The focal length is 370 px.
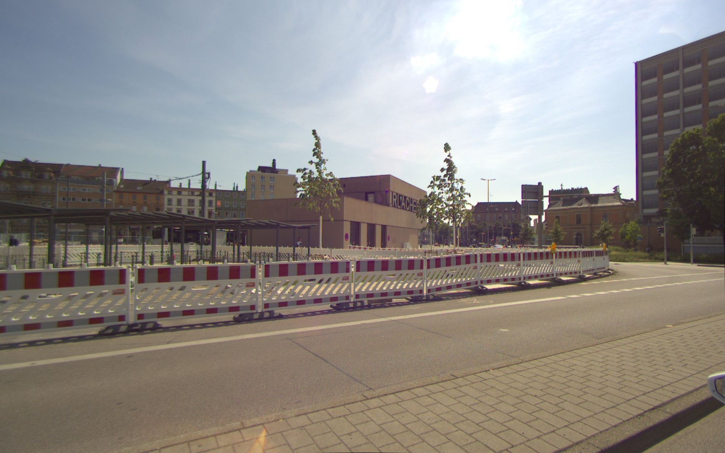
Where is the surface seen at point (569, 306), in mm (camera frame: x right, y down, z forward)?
(4367, 1589, 7958)

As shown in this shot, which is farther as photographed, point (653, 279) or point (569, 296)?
point (653, 279)

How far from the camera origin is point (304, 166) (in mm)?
14606

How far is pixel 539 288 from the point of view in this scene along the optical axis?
1112 centimetres

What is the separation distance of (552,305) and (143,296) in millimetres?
9734

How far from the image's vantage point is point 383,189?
35332 millimetres

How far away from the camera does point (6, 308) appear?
7.81 meters

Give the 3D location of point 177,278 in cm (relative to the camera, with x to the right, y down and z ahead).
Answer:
(-340, 85, 672)

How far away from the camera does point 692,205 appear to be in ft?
157

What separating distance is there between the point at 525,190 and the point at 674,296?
855 inches

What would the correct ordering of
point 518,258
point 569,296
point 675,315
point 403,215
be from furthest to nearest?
1. point 403,215
2. point 518,258
3. point 569,296
4. point 675,315

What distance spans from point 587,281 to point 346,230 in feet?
56.5

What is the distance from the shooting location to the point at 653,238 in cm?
6375

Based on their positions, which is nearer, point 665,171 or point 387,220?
point 387,220

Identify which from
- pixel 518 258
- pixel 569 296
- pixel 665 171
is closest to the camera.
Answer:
pixel 569 296

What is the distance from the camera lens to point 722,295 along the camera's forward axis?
9527 mm

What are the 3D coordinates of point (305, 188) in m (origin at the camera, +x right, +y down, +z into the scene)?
(-2.39, -1.57, 14.89)

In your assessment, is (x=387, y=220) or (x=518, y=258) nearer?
(x=518, y=258)

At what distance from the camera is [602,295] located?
9.69 metres

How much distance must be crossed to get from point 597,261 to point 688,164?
140 ft

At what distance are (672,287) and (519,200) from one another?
63.8ft

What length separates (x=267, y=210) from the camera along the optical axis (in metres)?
29.6

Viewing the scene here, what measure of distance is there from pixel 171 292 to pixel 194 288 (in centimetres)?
240
